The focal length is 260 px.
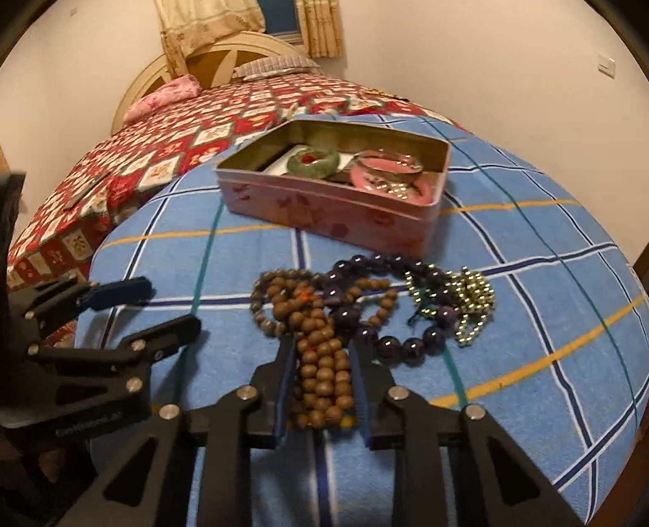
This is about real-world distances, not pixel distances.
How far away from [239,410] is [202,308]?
0.11m

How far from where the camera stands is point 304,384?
10.1cm

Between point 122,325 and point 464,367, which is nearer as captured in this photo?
point 464,367

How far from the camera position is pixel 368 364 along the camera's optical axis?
0.09 metres

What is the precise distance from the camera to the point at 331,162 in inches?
9.54

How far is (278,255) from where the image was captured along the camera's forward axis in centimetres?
19.2

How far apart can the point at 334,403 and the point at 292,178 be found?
151 mm

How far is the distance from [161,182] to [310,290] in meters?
0.40

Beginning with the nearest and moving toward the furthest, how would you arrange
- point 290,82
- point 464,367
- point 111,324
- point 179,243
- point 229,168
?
point 464,367
point 111,324
point 179,243
point 229,168
point 290,82

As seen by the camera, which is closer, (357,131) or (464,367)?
(464,367)

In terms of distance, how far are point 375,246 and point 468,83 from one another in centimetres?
163.9

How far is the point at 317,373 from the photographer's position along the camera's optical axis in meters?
0.10

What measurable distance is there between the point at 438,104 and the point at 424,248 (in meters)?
1.85

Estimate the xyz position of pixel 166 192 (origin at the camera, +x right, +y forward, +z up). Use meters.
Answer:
(-0.198, 0.272, 0.092)

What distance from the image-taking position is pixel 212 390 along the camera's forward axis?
0.12 m

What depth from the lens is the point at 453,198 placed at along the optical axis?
0.23 meters

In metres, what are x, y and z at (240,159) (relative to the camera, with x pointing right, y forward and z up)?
(-0.087, 0.245, 0.111)

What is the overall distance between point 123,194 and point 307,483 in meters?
0.53

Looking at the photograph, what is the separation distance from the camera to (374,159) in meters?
0.23

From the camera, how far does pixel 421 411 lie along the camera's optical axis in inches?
2.41

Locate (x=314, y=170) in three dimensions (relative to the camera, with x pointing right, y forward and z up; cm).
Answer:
(-1.0, 23.9, 9.0)

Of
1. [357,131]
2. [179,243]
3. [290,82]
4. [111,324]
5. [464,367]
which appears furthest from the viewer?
[290,82]
